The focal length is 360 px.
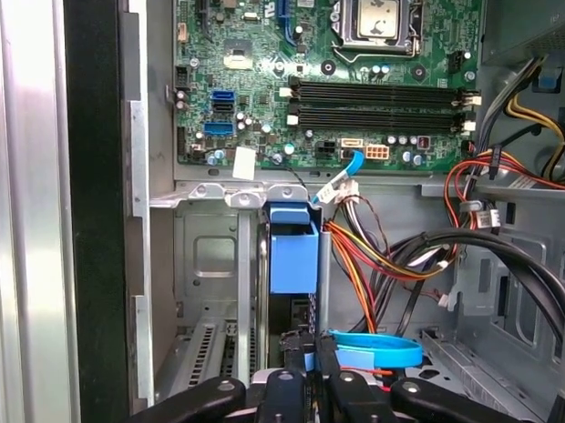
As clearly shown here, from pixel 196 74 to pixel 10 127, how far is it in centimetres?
17.7

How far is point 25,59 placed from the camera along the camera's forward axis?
5.00 inches

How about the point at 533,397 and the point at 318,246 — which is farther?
the point at 533,397

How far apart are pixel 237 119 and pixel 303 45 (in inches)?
3.12

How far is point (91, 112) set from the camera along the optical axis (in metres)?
0.13

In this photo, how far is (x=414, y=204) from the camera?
1.046ft

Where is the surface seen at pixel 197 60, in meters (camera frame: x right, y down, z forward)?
(-0.067, -0.119, 0.282)

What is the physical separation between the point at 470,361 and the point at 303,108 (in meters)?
0.24

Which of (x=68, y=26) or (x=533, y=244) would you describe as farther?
(x=533, y=244)

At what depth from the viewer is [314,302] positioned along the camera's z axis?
0.17 meters

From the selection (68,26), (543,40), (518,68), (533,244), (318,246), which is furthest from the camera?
(518,68)

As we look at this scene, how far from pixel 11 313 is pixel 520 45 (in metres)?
0.35

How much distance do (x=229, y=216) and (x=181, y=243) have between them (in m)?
0.05

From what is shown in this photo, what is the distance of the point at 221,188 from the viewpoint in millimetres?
153

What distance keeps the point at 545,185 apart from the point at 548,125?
1.76 inches

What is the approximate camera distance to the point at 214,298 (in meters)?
0.32

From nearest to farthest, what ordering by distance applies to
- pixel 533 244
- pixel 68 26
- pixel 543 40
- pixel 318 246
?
pixel 68 26
pixel 318 246
pixel 533 244
pixel 543 40

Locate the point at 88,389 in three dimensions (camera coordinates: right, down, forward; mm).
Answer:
(-77, 71, 141)

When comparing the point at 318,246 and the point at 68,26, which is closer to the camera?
the point at 68,26

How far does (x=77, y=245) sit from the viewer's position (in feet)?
0.45

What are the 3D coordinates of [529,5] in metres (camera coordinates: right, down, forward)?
(0.178, -0.148, 0.257)

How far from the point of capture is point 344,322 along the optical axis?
32.6 cm

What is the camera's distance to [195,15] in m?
0.28
